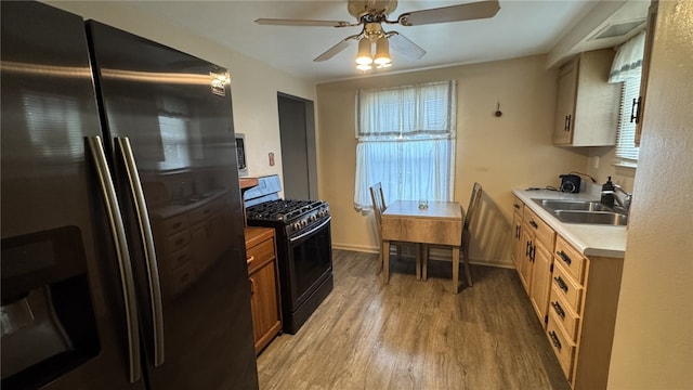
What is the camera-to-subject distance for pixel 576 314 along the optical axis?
5.00 ft

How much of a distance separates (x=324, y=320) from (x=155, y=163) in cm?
197

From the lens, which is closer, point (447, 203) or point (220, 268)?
point (220, 268)

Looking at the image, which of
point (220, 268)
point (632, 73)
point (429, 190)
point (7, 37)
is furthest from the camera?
point (429, 190)

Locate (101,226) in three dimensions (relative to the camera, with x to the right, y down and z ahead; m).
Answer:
(-0.69, 0.09, 0.84)

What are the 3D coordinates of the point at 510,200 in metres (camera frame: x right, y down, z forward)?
(1.86, 0.07, 3.38)

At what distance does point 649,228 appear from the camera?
73 cm

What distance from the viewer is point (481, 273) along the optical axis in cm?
336

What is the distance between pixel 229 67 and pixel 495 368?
3.04m

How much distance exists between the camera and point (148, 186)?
99 cm

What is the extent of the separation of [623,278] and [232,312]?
150 centimetres

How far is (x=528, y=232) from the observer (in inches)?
99.4

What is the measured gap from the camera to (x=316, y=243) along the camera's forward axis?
2672 mm

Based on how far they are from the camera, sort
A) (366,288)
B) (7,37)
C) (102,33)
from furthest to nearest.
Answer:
(366,288) → (102,33) → (7,37)

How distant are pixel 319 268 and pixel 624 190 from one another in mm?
2564

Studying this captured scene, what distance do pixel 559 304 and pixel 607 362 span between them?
330 millimetres

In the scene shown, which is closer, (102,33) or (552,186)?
(102,33)

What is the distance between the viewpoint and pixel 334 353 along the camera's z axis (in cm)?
212

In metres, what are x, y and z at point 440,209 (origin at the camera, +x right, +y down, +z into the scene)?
(1.00, 0.16, 3.18)

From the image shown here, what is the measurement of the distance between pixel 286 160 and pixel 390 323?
9.58 ft

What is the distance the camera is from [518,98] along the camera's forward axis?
321 centimetres

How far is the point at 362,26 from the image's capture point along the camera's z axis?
219cm

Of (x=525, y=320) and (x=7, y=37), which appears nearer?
(x=7, y=37)
